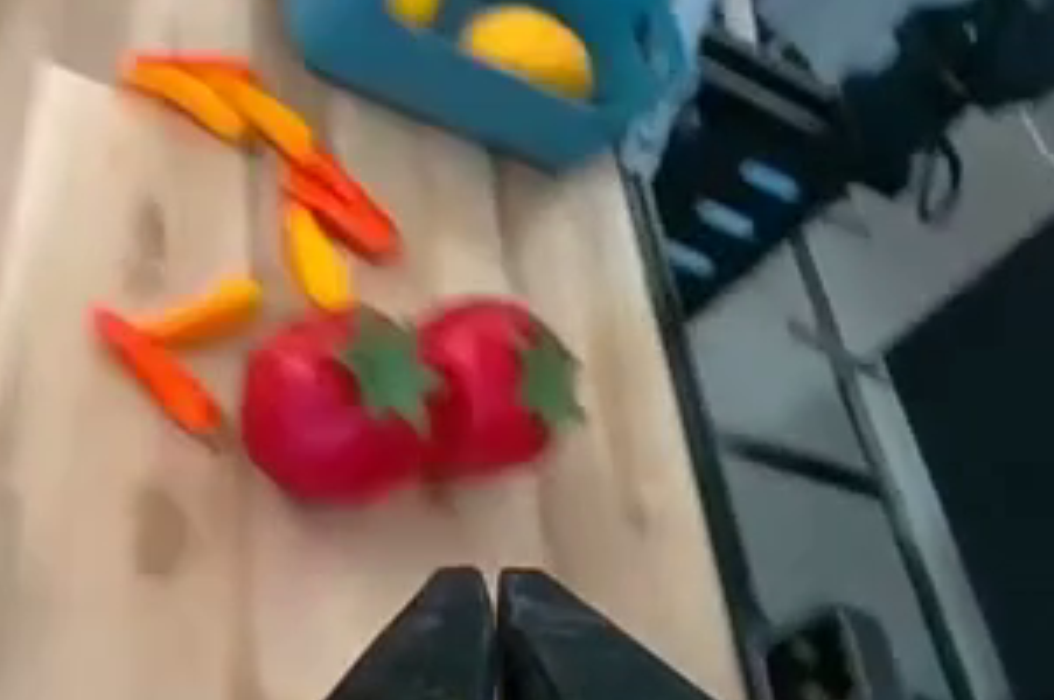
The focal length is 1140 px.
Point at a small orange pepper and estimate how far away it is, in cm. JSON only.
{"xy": [183, 89], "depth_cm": 46.5}
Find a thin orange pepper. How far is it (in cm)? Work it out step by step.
Position in the image: (173, 386)
Opposite edges: (95, 310), (216, 431)
Span in pixels = sqrt((216 - 95)**2 + (431 - 310)**2) = 171 px
Real span ~ 5.9 cm
Distance = focal length * real span / span in pixels = 1140 * 5.9 / 171 = 39.3 cm
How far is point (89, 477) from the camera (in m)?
0.359
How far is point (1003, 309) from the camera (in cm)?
218.8
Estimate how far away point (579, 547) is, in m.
0.459
